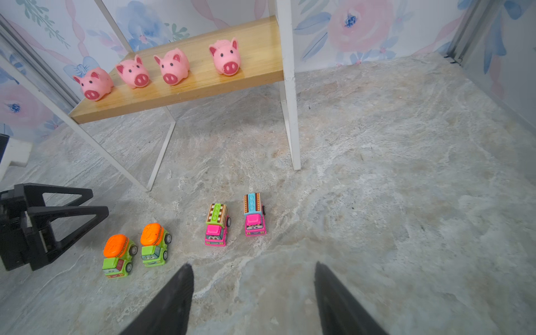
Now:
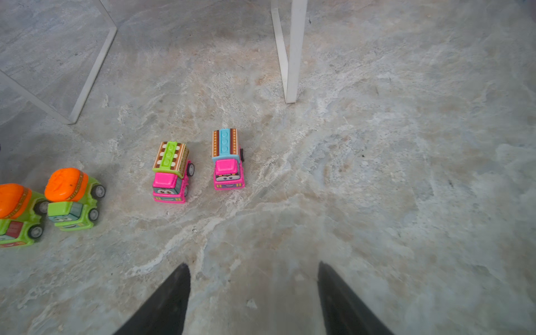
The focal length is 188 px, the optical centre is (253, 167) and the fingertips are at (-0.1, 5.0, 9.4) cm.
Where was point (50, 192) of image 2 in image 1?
[144, 239]
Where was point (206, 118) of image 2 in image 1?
[238, 184]
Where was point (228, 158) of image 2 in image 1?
[255, 213]
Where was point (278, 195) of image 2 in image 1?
[290, 239]
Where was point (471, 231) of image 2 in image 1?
[441, 265]
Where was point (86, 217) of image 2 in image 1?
[162, 257]
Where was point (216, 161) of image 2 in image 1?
[246, 216]
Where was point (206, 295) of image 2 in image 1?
[242, 314]
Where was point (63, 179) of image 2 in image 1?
[151, 230]
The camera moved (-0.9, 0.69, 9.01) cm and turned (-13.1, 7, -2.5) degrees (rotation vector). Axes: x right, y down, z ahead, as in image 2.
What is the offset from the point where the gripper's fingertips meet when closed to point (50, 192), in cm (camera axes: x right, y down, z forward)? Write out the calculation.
In image 1: (144, 239)
Lens distortion: small
Without the rotation = (144, 239) rotated by (13.1, -7, 2.5) degrees = (116, 191)
Parallax in x = 116 - 50 = 66 px
Pixels from centre = 116 - 253 = -137 px
Depth = (focal length * move right - pixels from centre * move ahead) / parallax = (188 * (-0.9) - (-137) * 9.01) / 66 = (-169.2 - (-1234.37)) / 66 = 1065.17 / 66 = 16.1 cm
Right of the camera = (x - centre x) * depth / focal length = (50 - 253) * 16.1 / 188 = -17.4 cm
Down from the camera = (y - centre y) * depth / focal length = (192 - 167) * 16.1 / 188 = 2.1 cm
From the fingertips = (right, down, depth) - fingertips = (-17.4, 2.1, 16.1) - (-0.1, 5.0, 9.4) = (-17.3, -2.9, 6.7) cm
Would closing now pinch that exact spot? no
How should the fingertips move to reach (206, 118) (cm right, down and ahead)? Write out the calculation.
In image 1: (238, 184)
Lens distortion: small, but non-square pixels can throw off triangulation
Estimated depth ≈ 23.3 cm
Right of the camera ≈ -5.8 cm
Down from the camera ≈ -5.6 cm
From the fingertips = (right, down, depth) - fingertips = (-5.8, -5.6, 23.3) - (-0.1, 5.0, 9.4) = (-5.7, -10.6, 13.9) cm
Would closing now pinch that exact spot? no
